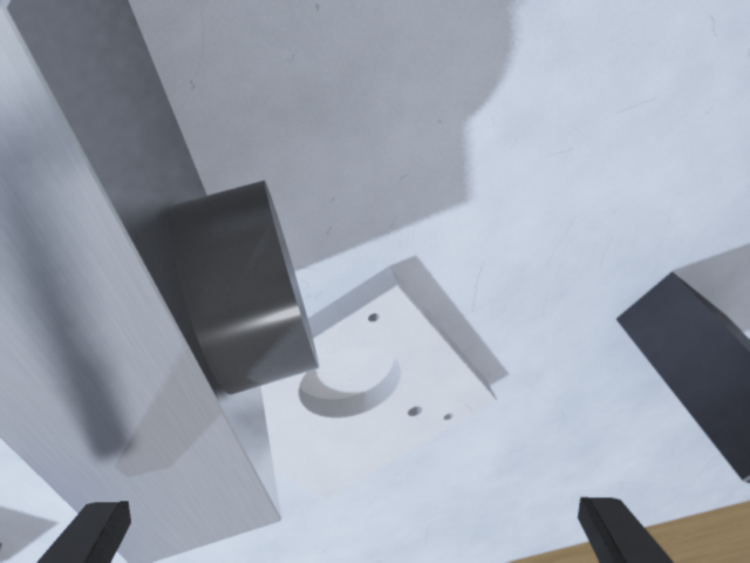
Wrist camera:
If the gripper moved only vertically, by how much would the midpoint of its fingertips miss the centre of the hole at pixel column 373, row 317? 6 cm
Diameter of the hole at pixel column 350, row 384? 5 cm
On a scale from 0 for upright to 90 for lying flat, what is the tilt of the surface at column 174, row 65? 90 deg
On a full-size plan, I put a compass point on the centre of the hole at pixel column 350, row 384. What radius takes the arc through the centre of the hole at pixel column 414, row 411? 5 cm
